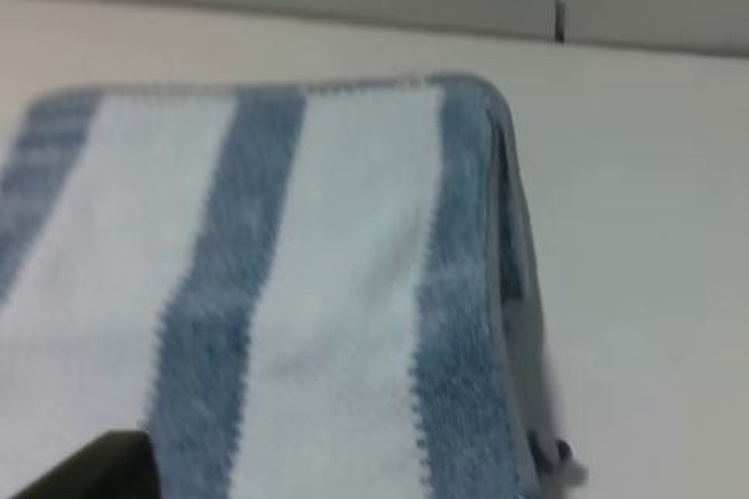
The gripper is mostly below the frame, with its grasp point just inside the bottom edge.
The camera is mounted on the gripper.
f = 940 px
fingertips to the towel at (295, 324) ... 14.2 inches
